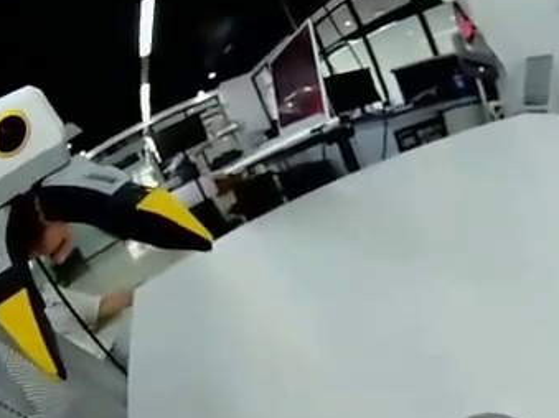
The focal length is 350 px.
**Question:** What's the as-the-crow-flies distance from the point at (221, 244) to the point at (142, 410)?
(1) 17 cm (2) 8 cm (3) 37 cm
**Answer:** 3

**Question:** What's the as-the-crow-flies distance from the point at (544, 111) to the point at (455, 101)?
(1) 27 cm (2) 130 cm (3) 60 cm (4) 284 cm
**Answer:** 3

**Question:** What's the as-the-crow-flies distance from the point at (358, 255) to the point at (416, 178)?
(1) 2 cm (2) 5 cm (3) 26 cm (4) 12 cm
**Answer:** 3

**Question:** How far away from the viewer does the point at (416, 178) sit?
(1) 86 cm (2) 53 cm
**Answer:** 2

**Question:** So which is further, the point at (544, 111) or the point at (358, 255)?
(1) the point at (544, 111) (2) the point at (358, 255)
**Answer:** 1

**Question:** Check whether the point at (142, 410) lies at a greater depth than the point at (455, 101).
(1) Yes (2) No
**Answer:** 2

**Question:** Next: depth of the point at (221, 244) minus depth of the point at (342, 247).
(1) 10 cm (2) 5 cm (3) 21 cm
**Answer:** 3

